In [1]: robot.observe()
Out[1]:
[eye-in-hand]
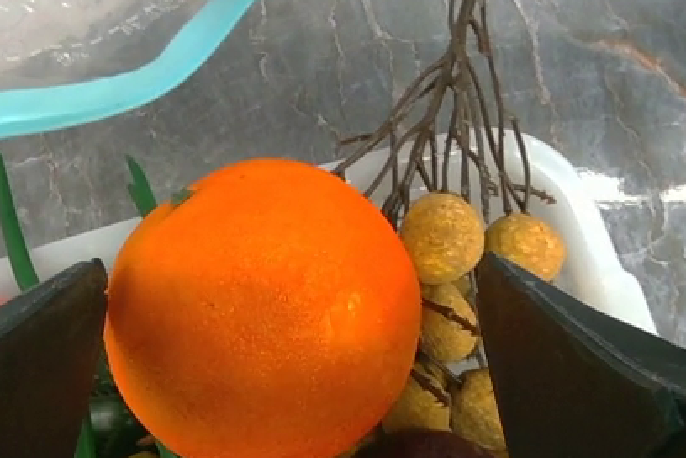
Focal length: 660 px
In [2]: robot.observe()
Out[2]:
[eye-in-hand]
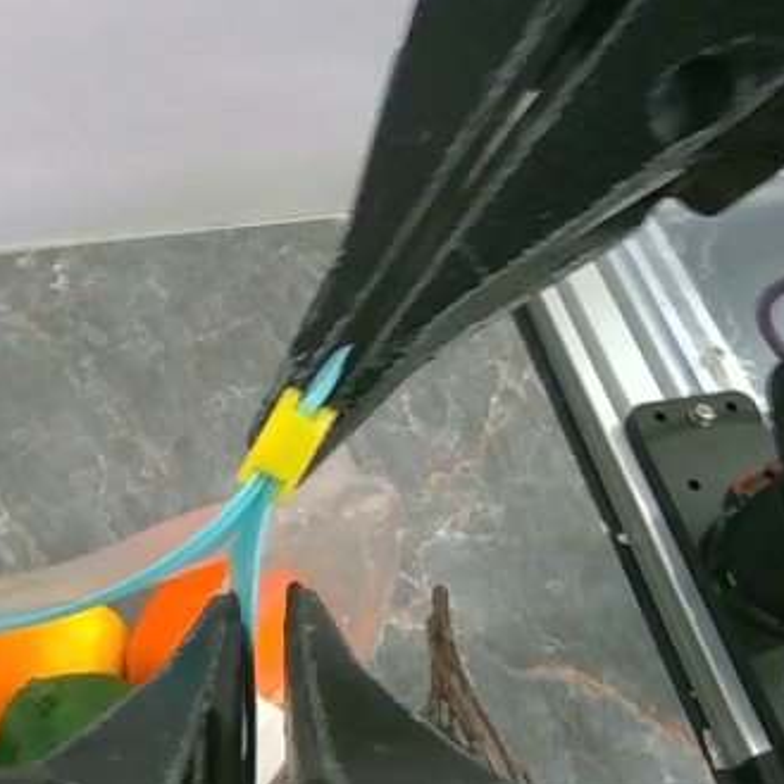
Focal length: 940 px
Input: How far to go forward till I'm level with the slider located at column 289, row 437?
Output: 8 millimeters.
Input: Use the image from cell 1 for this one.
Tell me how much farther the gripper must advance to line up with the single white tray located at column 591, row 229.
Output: 49 millimeters.
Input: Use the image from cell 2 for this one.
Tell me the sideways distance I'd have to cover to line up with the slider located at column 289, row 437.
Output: Right by 4 millimeters.
